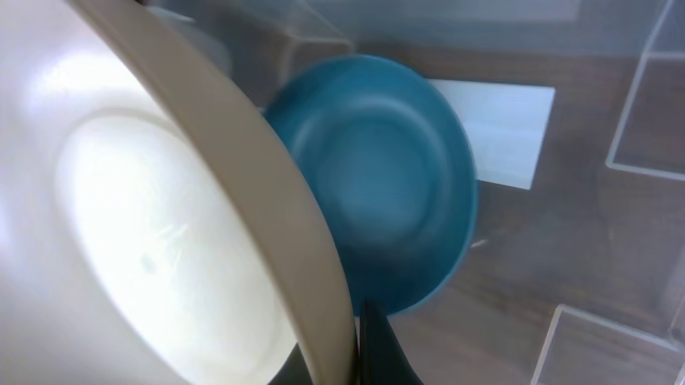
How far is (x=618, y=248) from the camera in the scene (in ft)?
0.741

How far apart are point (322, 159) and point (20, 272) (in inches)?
8.37

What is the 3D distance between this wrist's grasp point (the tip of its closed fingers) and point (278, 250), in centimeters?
3.9

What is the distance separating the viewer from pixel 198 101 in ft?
0.215

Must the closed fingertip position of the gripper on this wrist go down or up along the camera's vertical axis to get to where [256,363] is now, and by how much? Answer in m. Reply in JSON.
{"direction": "down", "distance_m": 0.035}

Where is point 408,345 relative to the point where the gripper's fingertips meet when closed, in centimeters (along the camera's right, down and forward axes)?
(6.2, 10.5, 21.7)

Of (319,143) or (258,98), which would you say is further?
(258,98)

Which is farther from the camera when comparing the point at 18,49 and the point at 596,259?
the point at 596,259

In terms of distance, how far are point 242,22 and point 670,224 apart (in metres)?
0.397

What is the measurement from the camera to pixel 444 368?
11.68 inches

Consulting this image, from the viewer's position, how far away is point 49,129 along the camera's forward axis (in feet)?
0.435

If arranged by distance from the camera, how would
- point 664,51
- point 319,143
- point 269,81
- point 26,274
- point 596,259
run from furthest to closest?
1. point 269,81
2. point 319,143
3. point 596,259
4. point 664,51
5. point 26,274

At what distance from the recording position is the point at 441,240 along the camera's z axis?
0.259 meters

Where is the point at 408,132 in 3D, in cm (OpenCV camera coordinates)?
(5.3, -4.6, 26.8)

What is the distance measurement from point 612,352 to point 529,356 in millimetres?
52

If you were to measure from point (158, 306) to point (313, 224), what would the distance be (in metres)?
0.107

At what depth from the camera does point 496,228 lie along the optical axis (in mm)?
263

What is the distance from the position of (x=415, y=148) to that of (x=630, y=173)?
13.7 cm

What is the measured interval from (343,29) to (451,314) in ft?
0.866

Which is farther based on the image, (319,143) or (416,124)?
(319,143)

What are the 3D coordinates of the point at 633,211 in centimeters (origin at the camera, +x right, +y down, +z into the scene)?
(18.8, 1.3, 22.0)

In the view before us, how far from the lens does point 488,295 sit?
27.1 cm

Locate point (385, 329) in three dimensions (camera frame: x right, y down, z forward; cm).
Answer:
(1.0, 3.1, 7.6)

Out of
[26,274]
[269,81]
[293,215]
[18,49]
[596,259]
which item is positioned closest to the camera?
[293,215]

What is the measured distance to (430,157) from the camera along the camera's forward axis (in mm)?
261

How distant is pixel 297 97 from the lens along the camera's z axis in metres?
0.290

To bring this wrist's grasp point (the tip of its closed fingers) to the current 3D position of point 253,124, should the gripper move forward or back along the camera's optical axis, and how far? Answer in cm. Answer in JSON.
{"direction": "back", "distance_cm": 1.8}
